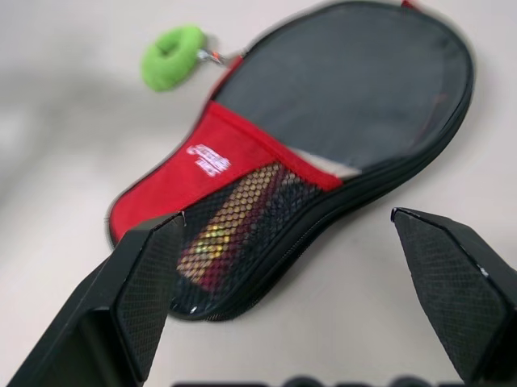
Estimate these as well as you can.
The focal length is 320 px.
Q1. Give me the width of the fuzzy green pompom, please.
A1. 7.4 cm

